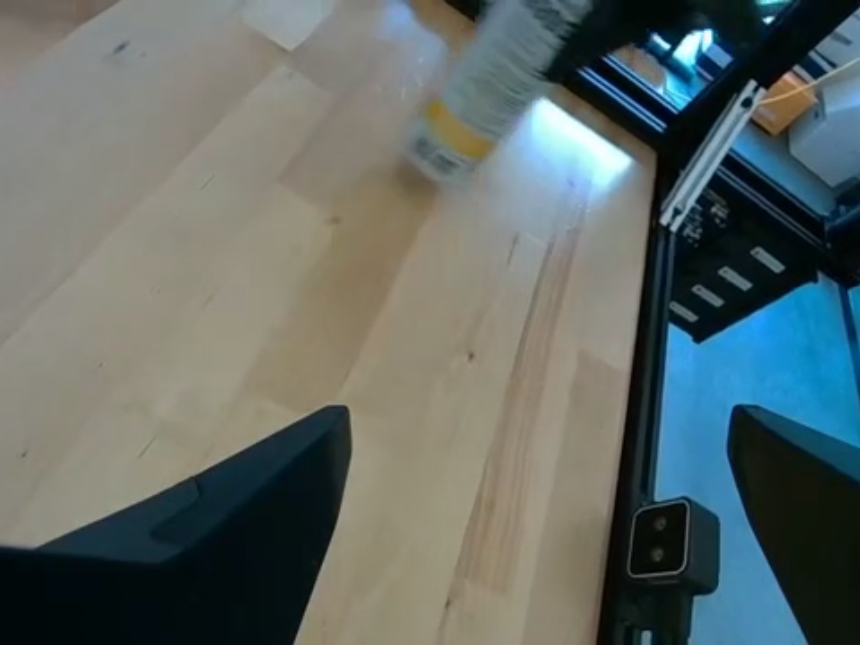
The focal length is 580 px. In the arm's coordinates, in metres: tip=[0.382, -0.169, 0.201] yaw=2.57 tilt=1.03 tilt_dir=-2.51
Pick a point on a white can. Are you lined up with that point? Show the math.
White can: at (497, 83)
Where the gripper would land if lowered vertically: (271, 587)
Offset right in the picture ≈ 0.056 m
Offset up in the picture ≈ 0.276 m
Picture right, in the arm's axes = (cos(yaw), sin(yaw)) = (cos(2.57), sin(2.57)) = (-0.841, 0.541)
Picture up, in the arm's axes = (-sin(yaw), cos(yaw)) = (-0.541, -0.841)
Move = offset right × picture right + offset up × picture up = 0.056 × (-0.841, 0.541) + 0.276 × (-0.541, -0.841) = (-0.196, -0.202) m
New position = tip + move = (0.382, -0.169) + (-0.196, -0.202) = (0.186, -0.371) m
Distance to move = √((-0.196)² + (-0.202)²) = 0.281 m
Lined up (within 0.02 m)? 0.281 ≥ 0.02, so no
